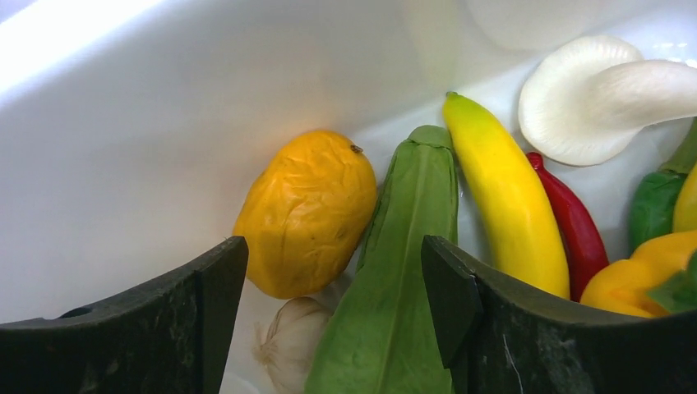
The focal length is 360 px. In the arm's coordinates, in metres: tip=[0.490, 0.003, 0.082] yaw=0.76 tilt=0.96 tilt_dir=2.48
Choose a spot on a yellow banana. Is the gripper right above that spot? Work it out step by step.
Yellow banana: pixel (526, 245)
Going straight down, the gripper lands at: (339, 242)
Offset right in the picture ~ 0.082 m
Offset up in the picture ~ -0.002 m
Picture right, in the arm's axes = (cos(yaw), sin(yaw)) = (cos(0.76), sin(0.76)) = (0.725, 0.689)
Picture up, in the arm's axes = (-sin(yaw), cos(yaw)) = (-0.689, 0.725)
Move = offset right * picture right + offset up * picture up = 0.082 * (0.725, 0.689) + (-0.002) * (-0.689, 0.725) = (0.061, 0.055) m
Target = tip + move = (0.490, 0.003) + (0.061, 0.055) = (0.551, 0.058) m
Length of the move = sqrt(0.061**2 + 0.055**2) = 0.082 m
Lined up (within 0.02 m)? 0.082 >= 0.02, so no
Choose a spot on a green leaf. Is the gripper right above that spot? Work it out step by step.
Green leaf: pixel (674, 295)
Going straight down, the gripper lands at: (339, 242)
Offset right in the picture ~ 0.119 m
Offset up in the picture ~ -0.017 m
Picture right, in the arm's axes = (cos(yaw), sin(yaw)) = (cos(0.76), sin(0.76)) = (0.725, 0.689)
Picture up, in the arm's axes = (-sin(yaw), cos(yaw)) = (-0.689, 0.725)
Move = offset right * picture right + offset up * picture up = 0.119 * (0.725, 0.689) + (-0.017) * (-0.689, 0.725) = (0.098, 0.070) m
Target = tip + move = (0.490, 0.003) + (0.098, 0.070) = (0.588, 0.073) m
Length of the move = sqrt(0.098**2 + 0.070**2) = 0.120 m
Lined up (within 0.02 m)? 0.120 >= 0.02, so no
